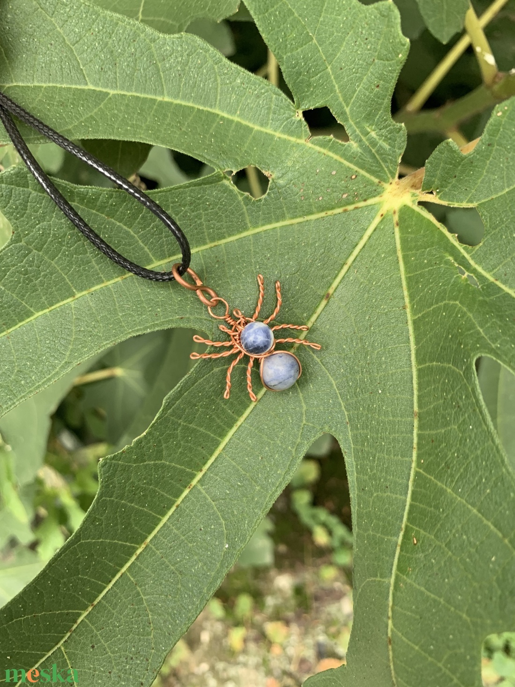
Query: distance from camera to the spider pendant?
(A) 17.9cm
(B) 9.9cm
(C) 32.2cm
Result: (A) 17.9cm
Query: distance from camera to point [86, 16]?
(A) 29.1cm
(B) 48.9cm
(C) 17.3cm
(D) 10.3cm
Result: (C) 17.3cm
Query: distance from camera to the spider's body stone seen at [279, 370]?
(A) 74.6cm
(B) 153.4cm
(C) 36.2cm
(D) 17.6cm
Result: (D) 17.6cm
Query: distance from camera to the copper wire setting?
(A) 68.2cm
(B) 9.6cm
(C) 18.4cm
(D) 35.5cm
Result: (C) 18.4cm
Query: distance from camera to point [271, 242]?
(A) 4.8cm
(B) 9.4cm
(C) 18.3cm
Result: (C) 18.3cm
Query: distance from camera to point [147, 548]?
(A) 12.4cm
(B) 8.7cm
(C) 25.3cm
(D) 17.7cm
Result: (D) 17.7cm
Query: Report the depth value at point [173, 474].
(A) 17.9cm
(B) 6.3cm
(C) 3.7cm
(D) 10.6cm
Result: (A) 17.9cm
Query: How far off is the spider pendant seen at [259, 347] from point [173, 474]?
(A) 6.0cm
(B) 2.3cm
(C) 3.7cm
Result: (C) 3.7cm
